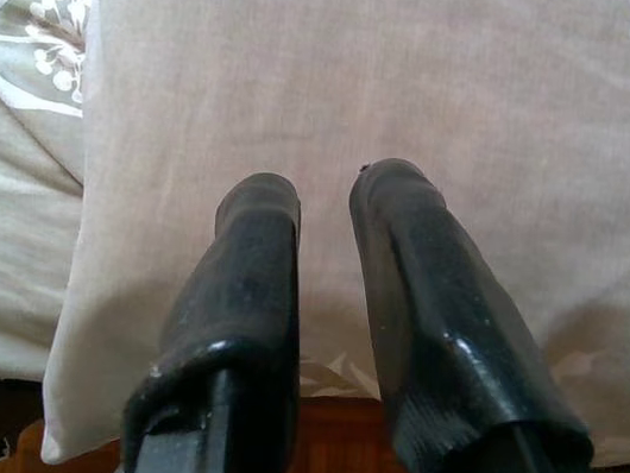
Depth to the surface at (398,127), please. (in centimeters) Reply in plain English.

The range from the camera to the surface at (398,127) is 16.2 centimeters.

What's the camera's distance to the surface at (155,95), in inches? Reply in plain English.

The estimated depth of the surface at (155,95) from the camera is 6.9 inches.

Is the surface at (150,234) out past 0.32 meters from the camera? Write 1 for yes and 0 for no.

0

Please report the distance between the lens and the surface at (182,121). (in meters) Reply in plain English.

Looking through the camera, the surface at (182,121) is about 0.172 meters away.

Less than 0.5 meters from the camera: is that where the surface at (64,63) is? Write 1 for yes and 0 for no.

1

